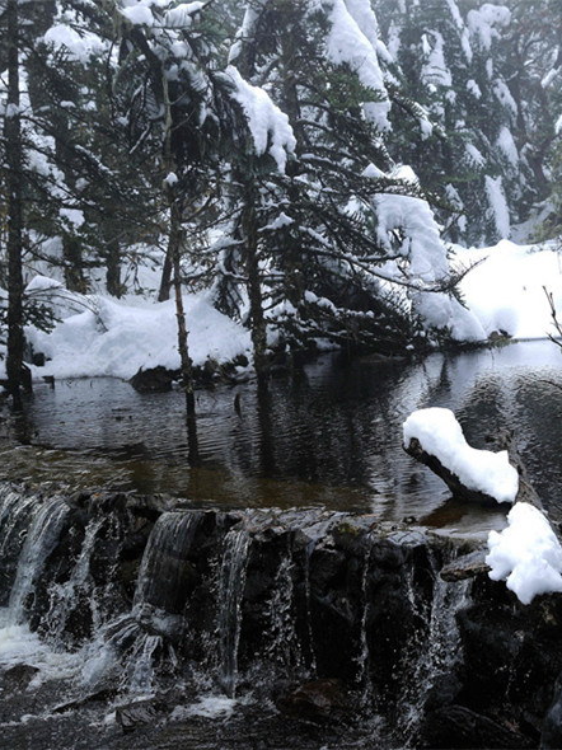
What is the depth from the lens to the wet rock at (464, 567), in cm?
486.3
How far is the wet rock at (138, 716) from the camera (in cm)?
541.0
